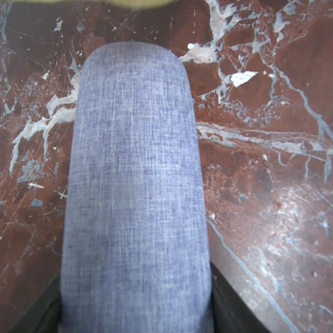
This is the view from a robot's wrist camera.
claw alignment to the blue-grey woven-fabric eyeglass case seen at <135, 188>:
0.2 cm left / 4.7 cm up
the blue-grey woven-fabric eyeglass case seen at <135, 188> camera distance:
7.4 cm
